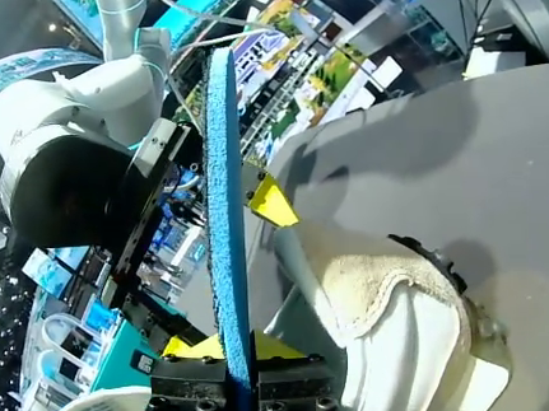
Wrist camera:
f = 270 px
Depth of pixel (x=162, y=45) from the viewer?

I'd estimate 499 millimeters.

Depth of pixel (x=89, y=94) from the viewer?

I'd estimate 224 millimeters.

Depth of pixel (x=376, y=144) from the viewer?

I'd estimate 338 millimeters.

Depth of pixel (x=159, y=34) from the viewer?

I'd estimate 504 millimeters.

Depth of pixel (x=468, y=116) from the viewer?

I'd estimate 200 millimeters.

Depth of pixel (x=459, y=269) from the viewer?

I'd estimate 138 millimeters.

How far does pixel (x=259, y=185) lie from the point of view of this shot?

The camera is 136 millimeters from pixel (x=259, y=185).

